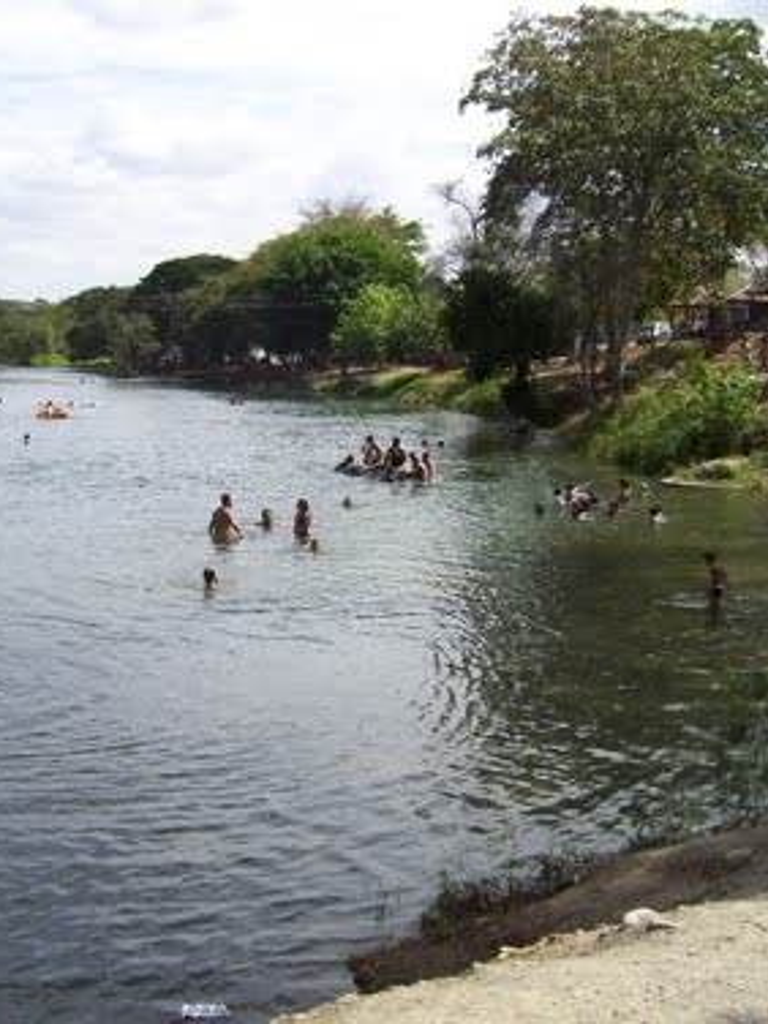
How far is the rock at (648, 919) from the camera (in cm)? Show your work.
Edges: (620, 926), (675, 923)
Actual size ~ 36.0 cm
Size in the image = sqrt((675 - 620)**2 + (926 - 923)**2) = 55 px
Focal length ~ 1340 px
Depth = focal length * actual size / size in the image = 1340 * 36.0 / 55 = 877.1 cm
